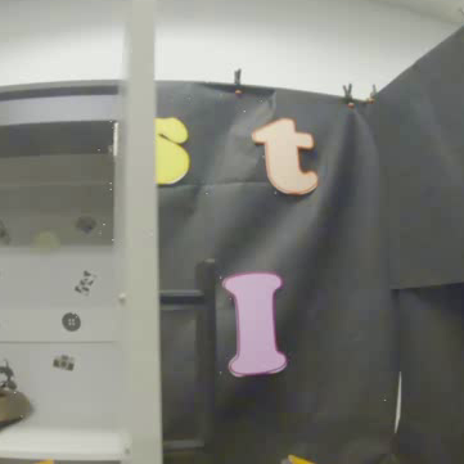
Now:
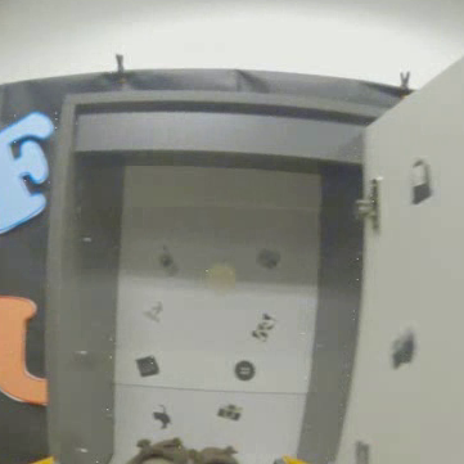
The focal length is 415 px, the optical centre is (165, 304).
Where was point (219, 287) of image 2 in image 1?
[41, 253]
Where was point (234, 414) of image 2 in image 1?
[68, 364]
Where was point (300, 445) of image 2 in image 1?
[126, 388]
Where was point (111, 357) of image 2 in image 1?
out of view
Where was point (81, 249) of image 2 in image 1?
out of view
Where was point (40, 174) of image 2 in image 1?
out of view
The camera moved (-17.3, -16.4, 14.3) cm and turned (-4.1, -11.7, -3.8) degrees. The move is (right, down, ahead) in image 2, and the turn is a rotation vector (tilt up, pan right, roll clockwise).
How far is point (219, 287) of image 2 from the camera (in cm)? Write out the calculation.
Match in image 1: (41, 253)
Lens distortion: too large to triangulate
Depth by eye ≈ 73.4 cm
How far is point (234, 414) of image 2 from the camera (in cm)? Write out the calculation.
Match in image 1: (68, 364)
Lens distortion: too large to triangulate
Depth by eye ≈ 74.2 cm
